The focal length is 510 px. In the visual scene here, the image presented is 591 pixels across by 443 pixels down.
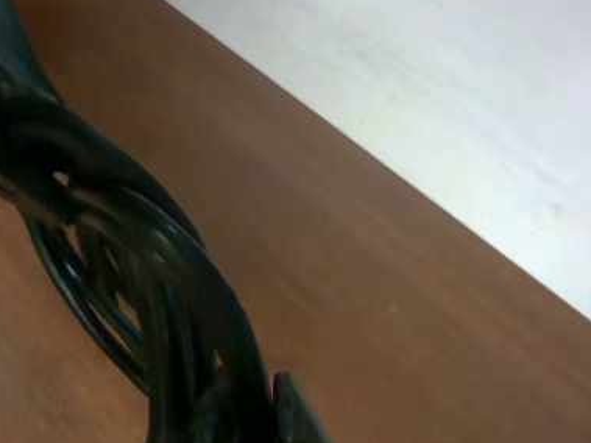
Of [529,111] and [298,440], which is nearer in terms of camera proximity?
[298,440]

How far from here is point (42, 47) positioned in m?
0.71

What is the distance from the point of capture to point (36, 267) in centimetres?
48.2

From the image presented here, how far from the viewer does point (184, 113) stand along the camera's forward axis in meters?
0.70

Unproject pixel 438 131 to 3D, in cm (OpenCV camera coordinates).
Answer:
(18.4, -11.6, 66.4)

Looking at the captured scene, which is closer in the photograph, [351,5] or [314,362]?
[314,362]

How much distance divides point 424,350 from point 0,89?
0.51 m

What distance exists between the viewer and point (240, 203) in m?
0.62

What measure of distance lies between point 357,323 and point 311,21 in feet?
1.39

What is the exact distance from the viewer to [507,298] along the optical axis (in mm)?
637

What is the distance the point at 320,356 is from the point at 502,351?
0.715ft

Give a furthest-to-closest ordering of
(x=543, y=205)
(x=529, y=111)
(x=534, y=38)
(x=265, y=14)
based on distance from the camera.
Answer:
(x=265, y=14) > (x=543, y=205) > (x=529, y=111) > (x=534, y=38)

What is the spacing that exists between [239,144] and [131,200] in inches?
23.30

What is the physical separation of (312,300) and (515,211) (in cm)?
29.0

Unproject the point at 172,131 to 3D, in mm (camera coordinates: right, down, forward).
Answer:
(-165, -120, 666)

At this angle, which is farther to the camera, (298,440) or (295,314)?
(295,314)

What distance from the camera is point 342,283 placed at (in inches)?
22.85

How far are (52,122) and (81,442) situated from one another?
367mm

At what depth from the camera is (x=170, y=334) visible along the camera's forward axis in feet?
0.34

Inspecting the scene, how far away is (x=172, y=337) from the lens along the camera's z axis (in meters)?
0.10

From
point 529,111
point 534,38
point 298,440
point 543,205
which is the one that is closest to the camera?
point 298,440

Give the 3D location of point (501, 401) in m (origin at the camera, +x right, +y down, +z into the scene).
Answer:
(0.212, 0.186, 0.537)

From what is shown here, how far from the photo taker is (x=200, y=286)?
10.0cm
